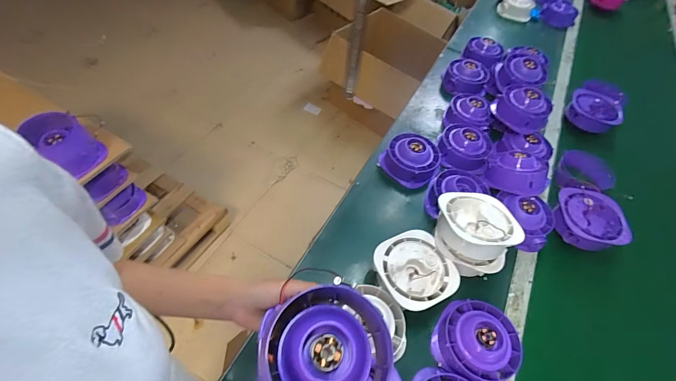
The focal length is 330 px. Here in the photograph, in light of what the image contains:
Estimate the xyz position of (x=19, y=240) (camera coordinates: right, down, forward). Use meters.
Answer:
(-0.174, 0.027, 0.179)

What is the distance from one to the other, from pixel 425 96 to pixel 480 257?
58.1cm

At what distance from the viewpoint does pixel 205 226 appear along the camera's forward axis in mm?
1355

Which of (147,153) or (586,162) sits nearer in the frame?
(586,162)

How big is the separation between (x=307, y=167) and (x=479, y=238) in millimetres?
1252

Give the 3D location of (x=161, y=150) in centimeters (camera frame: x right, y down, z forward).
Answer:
(-102.7, -23.1, 191.0)

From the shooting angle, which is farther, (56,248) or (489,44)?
(489,44)

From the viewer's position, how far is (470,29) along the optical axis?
4.320 feet

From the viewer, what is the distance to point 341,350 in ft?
1.04

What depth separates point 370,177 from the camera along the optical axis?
0.81 m

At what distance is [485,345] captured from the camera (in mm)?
545

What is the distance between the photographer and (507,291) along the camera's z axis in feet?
2.20

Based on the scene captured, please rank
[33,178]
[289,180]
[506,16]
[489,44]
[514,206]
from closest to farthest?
1. [33,178]
2. [514,206]
3. [489,44]
4. [506,16]
5. [289,180]

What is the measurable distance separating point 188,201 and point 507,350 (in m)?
1.28

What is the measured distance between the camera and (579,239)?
0.70 metres

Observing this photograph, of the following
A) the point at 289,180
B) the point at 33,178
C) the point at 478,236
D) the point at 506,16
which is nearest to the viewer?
the point at 33,178

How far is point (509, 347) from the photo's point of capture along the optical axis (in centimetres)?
54.9

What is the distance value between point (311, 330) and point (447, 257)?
0.38 m

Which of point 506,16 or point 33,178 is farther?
point 506,16

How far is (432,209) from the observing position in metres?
0.76

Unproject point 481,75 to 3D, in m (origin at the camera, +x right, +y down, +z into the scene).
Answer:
(0.445, -0.356, 1.017)

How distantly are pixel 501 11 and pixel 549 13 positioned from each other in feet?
0.64

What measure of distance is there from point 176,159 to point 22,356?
1.92m
